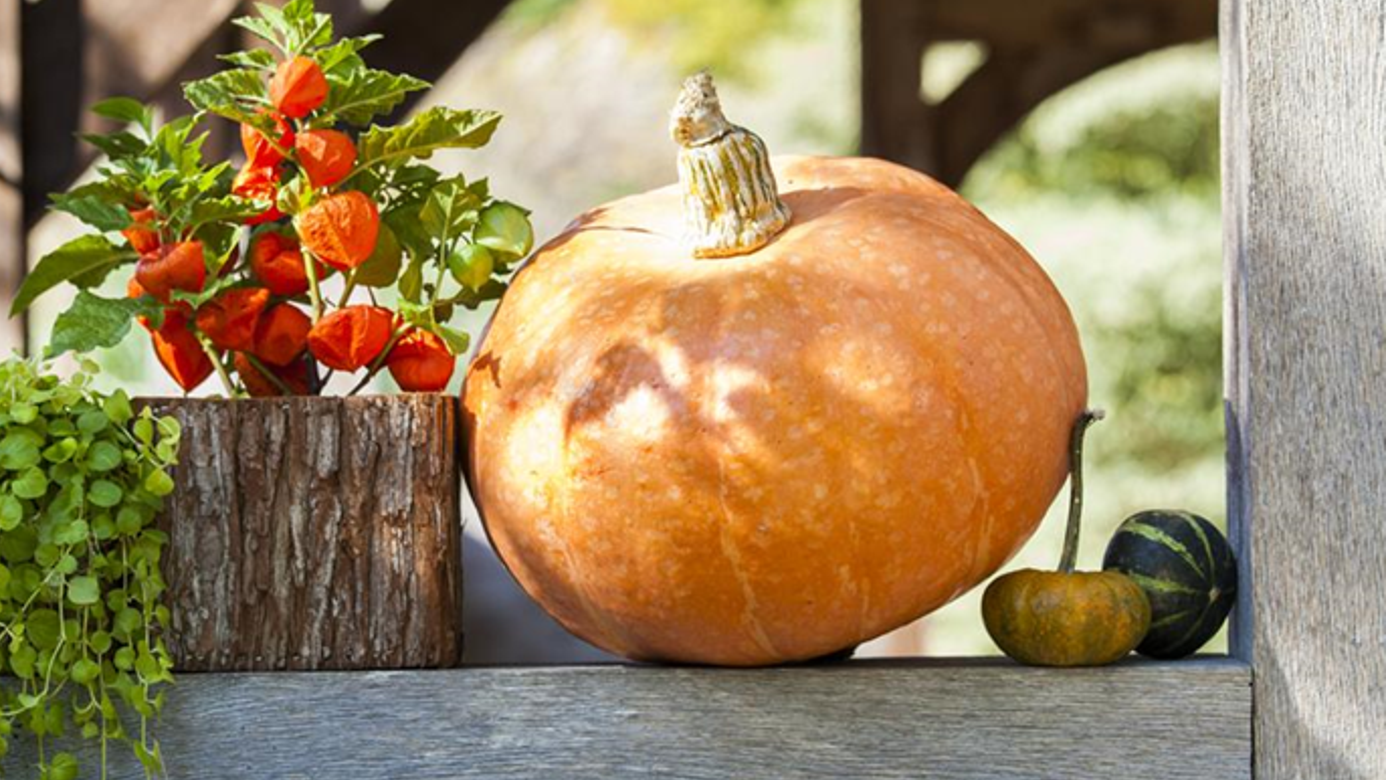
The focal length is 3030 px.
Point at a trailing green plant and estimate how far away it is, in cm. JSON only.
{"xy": [11, 611], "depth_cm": 137.5}
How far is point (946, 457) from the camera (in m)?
1.368
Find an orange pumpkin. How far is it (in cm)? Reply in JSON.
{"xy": [766, 405], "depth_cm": 135.6}
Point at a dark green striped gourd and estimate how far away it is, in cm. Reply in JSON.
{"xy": [1176, 578], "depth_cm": 144.2}
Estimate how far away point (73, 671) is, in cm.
136.9
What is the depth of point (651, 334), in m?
1.386
